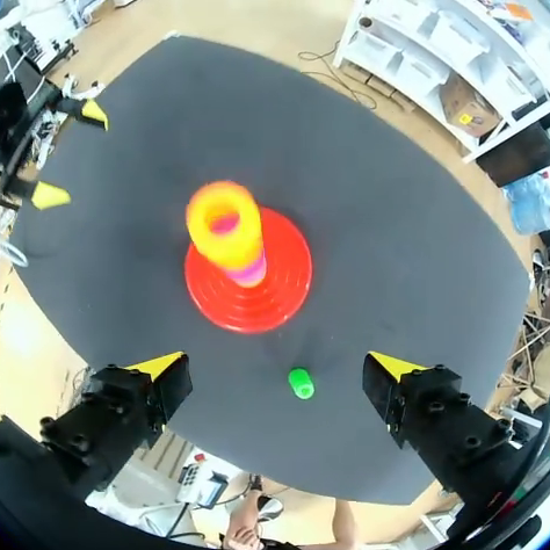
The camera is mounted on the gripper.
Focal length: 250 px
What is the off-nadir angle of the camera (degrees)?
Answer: 5°
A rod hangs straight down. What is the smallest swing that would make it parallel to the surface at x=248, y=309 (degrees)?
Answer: 88°
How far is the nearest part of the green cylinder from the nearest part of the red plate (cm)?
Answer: 6.9cm
